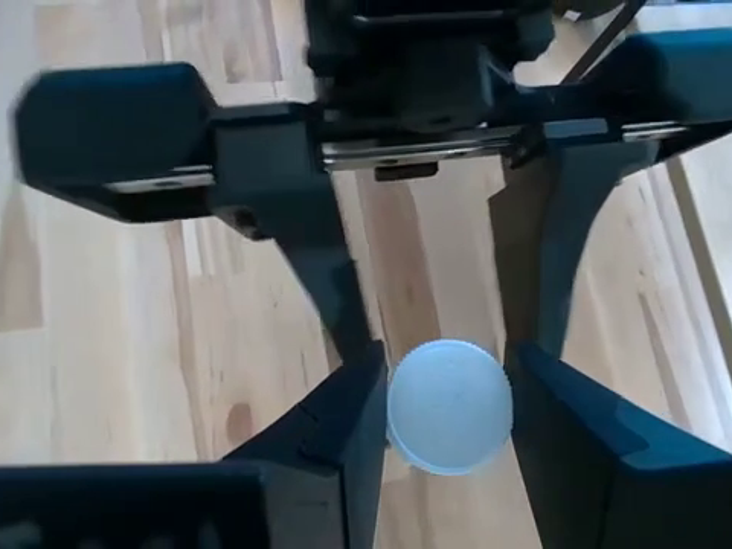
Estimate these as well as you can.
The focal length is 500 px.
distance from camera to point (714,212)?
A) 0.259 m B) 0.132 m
A) 0.259 m
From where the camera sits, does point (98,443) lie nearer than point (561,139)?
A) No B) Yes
A) No
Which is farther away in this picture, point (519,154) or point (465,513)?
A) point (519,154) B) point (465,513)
B) point (465,513)
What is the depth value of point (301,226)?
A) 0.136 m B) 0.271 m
A) 0.136 m
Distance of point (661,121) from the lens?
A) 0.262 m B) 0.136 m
B) 0.136 m
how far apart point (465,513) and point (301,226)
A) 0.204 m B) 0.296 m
B) 0.296 m
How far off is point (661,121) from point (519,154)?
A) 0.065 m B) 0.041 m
B) 0.041 m
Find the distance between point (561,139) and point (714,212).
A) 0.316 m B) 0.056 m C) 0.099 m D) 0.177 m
D) 0.177 m
